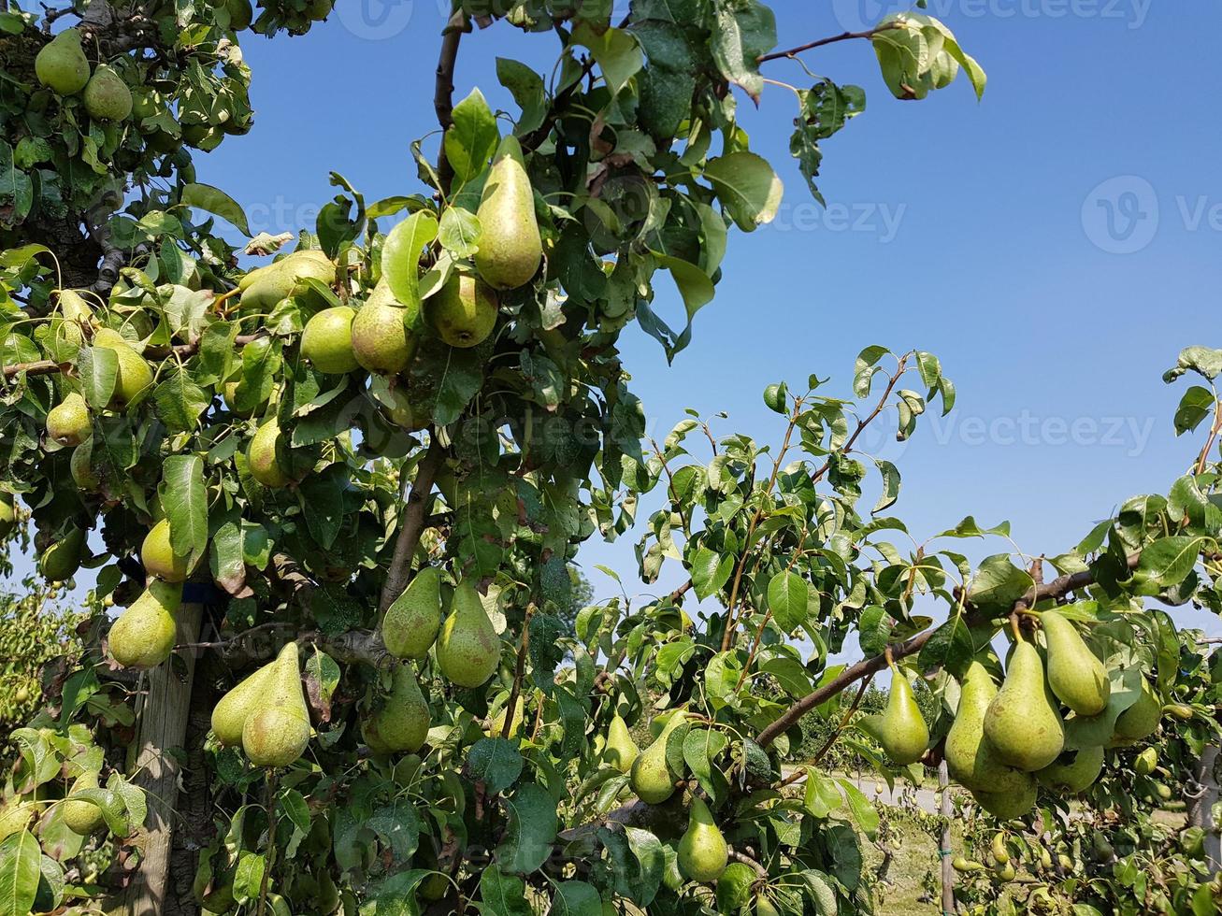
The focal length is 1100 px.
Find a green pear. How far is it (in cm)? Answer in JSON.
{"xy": [508, 222], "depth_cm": 74.7}
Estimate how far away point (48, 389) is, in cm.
120.7
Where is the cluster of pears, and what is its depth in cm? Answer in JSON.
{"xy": [1034, 721], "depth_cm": 79.6}
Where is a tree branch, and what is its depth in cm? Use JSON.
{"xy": [912, 648], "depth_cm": 92.8}
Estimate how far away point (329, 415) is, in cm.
93.4
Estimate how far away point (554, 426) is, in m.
0.934
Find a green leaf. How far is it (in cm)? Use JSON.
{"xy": [407, 258], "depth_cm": 78.6}
